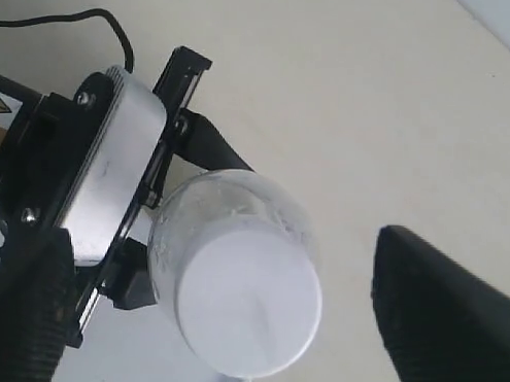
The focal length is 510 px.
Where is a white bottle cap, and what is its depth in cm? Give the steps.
Pixel: (233, 308)
Opposite edges: (206, 241), (293, 362)
Size in the image = sqrt((293 - 206)**2 + (362 - 241)**2) = 149 px
Physical size ~ 3.9 cm
Depth = focal length * physical size / size in the image = 510 * 3.9 / 149 = 13.3 cm
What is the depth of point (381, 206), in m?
0.380
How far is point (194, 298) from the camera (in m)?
0.139
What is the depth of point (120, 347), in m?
0.338
